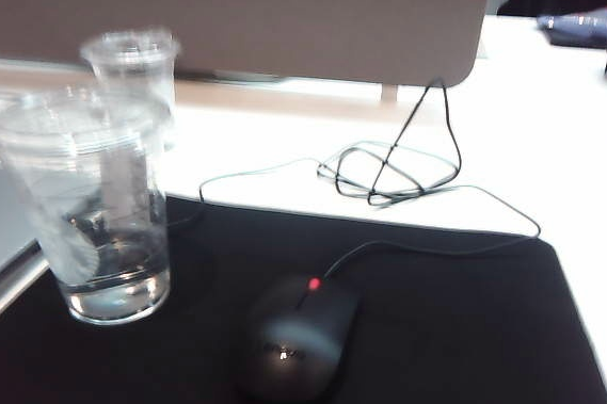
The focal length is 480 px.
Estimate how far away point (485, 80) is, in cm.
76.3
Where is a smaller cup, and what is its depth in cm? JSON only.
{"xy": [134, 60], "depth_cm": 44.9}
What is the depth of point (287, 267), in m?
0.35
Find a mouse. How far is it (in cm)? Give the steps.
Position in the image: (288, 353)
Endpoints: (246, 321), (342, 356)
Size in the image = sqrt((342 - 246)**2 + (356 - 321)**2) = 102 px
Real size ~ 5.6 cm
Depth = focal length * real size / size in the image = 480 * 5.6 / 102 = 26.4 cm
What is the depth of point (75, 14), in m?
0.72
